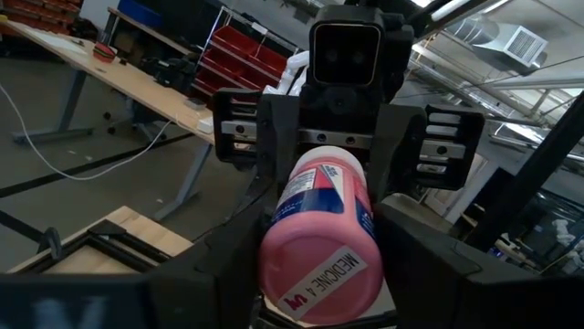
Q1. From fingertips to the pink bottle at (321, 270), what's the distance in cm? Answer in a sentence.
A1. Distance from the claw tips to the pink bottle at (321, 270) is estimated at 2.9 cm.

